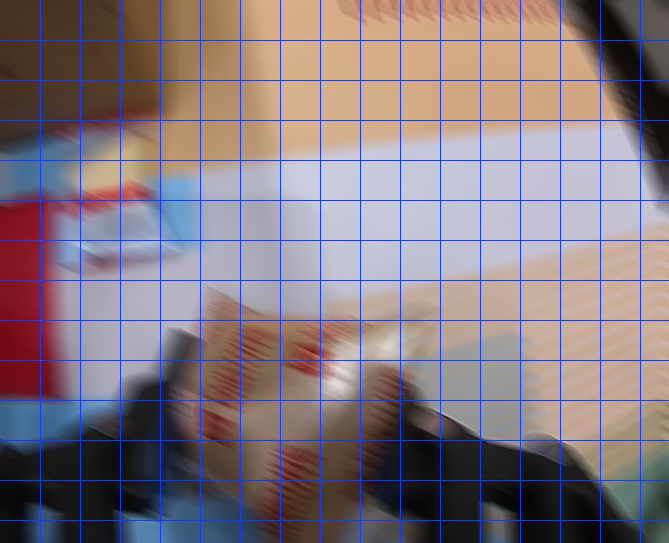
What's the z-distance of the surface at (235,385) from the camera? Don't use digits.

eight centimetres

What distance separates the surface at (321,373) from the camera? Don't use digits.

eight centimetres

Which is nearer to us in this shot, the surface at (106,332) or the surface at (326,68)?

the surface at (106,332)

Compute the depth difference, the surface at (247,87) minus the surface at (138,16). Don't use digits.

five centimetres

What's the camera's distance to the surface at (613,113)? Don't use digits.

eighteen centimetres

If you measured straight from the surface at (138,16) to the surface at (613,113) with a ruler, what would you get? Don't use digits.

twenty-three centimetres

